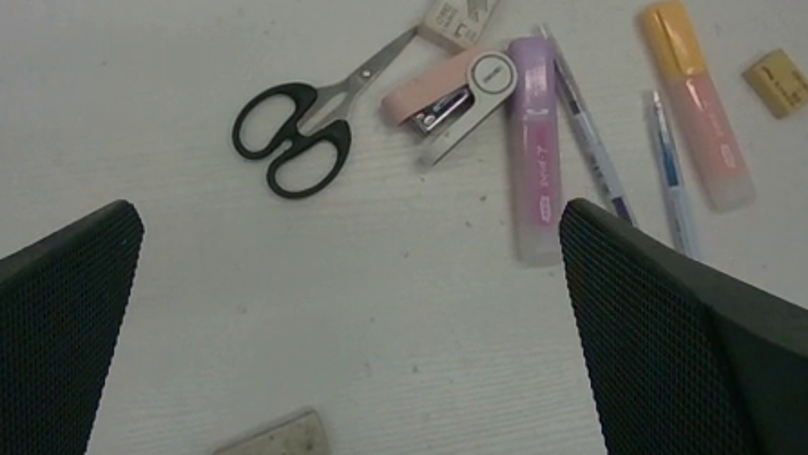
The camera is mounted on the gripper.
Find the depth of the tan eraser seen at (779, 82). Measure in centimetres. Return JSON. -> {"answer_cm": 38.4}
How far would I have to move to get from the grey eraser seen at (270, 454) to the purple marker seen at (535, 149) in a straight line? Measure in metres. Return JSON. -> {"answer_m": 0.195}
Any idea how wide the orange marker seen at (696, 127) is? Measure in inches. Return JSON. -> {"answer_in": 1.0}
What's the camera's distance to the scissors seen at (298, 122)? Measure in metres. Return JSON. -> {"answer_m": 0.368}
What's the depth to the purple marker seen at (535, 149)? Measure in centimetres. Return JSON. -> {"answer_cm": 36.2}
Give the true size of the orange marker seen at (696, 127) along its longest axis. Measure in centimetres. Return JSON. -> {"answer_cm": 11.9}
